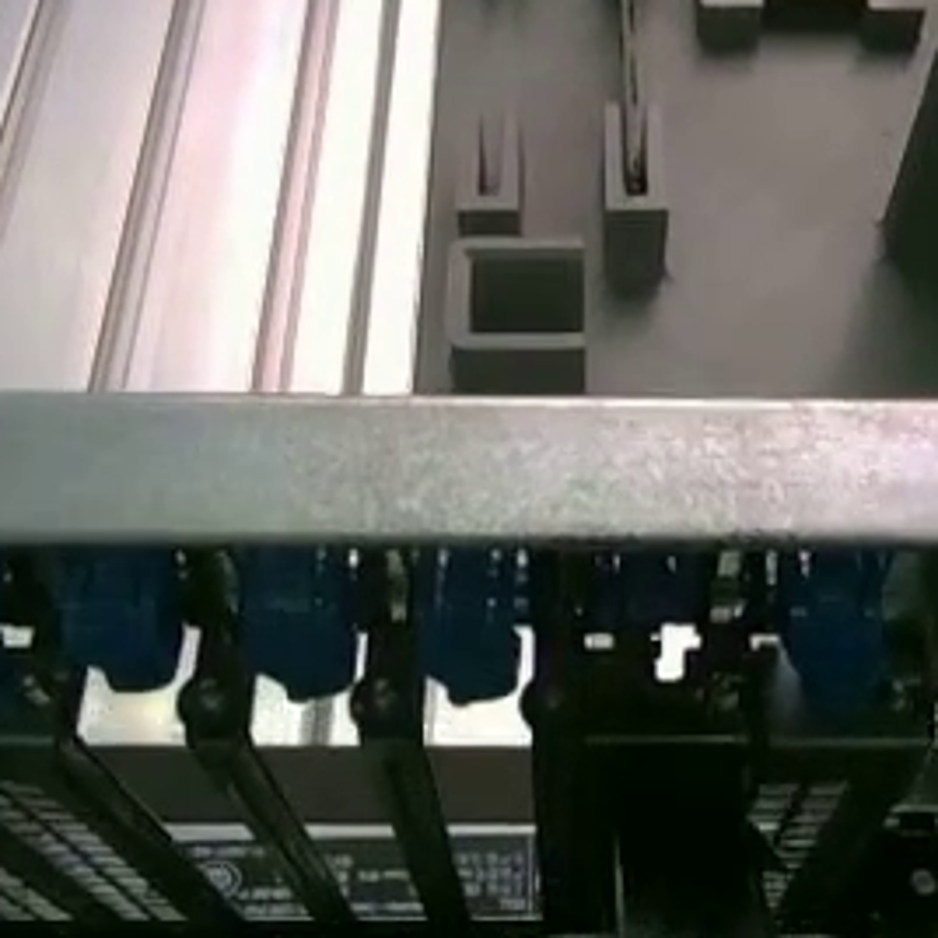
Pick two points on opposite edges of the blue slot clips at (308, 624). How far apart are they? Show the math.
True size ≈ 1.2 cm
Opposite edges: (243, 624), (355, 624)
Size in pixels = 355 − 243 = 112 px
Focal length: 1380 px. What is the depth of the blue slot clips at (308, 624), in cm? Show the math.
Distance = focal length × true size / size in pixels = 1380 × 1.2 / 112 = 14.8 cm
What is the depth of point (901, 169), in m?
0.34
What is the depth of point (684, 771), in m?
0.17
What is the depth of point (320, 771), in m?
0.17
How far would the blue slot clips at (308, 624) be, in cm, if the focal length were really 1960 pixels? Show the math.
Distance = focal length × true size / size in pixels = 1960 × 1.2 / 112 = 21.0 cm
